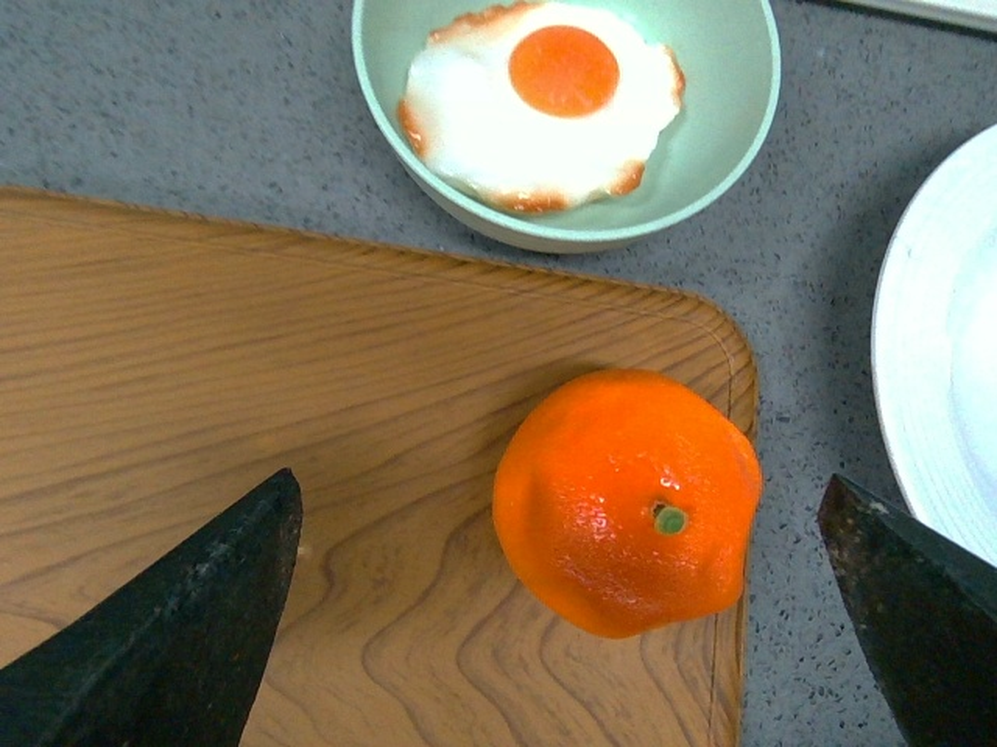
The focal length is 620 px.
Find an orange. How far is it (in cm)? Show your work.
Position in the image: (627, 501)
Edges: (496, 479), (751, 528)
Apparent span = sqrt((751 - 496)^2 + (528 - 479)^2) = 260 px
Physical span ≈ 6.7 cm
Distance = focal length * physical span / apparent span = 620 * 6.7 / 260 = 16.0 cm
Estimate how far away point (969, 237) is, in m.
0.222
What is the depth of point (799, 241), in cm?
24.8
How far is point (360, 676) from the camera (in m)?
0.191
